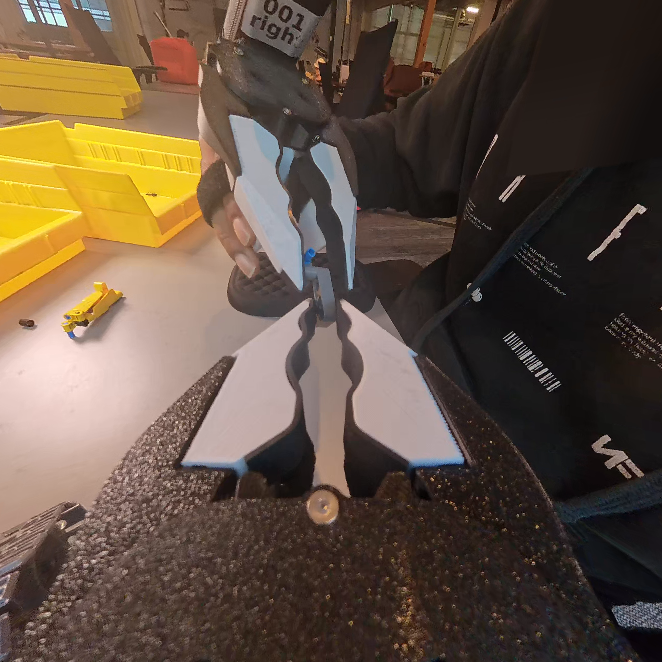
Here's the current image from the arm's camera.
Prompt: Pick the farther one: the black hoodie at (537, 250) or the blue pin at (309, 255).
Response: the black hoodie

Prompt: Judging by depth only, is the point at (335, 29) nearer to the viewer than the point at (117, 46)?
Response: no

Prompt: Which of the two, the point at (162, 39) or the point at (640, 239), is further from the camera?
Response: the point at (162, 39)

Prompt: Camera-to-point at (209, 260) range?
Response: 39.8 cm

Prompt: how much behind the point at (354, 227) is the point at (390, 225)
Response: 212.7 cm

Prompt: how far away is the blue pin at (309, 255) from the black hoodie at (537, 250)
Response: 15.6 cm

